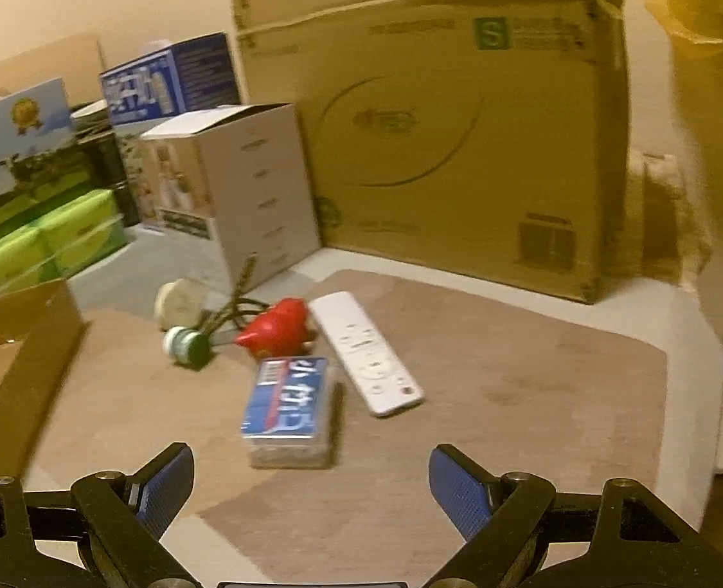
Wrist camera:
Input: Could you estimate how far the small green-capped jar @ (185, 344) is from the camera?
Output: 0.391 m
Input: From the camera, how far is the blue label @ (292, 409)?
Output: 0.302 m
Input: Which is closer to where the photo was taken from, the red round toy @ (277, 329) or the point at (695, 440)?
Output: the point at (695, 440)
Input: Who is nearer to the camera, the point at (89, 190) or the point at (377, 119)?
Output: the point at (377, 119)
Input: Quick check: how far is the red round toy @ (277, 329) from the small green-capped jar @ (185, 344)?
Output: 0.087 m
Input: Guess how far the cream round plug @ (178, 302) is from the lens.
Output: 0.444 m
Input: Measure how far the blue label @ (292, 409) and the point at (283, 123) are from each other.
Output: 0.320 m
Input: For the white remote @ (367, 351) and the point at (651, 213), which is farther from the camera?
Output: the point at (651, 213)
